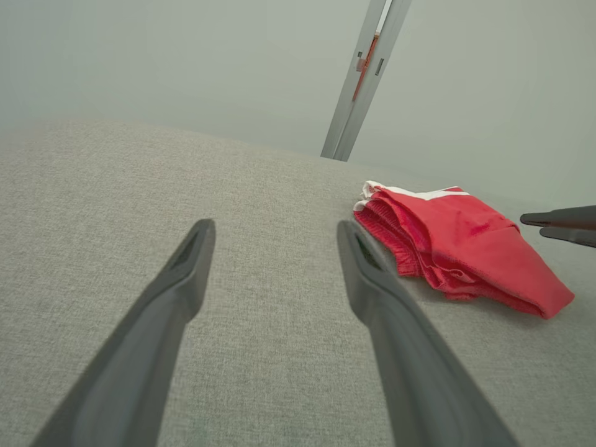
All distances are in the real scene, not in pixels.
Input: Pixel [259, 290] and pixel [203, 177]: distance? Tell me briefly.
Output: Approximately 16.0 centimeters.
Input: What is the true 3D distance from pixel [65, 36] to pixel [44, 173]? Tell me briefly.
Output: Roughly 54.6 centimeters in a straight line.
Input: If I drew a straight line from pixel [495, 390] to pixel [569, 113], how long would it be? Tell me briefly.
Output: The distance is about 86.8 centimeters.
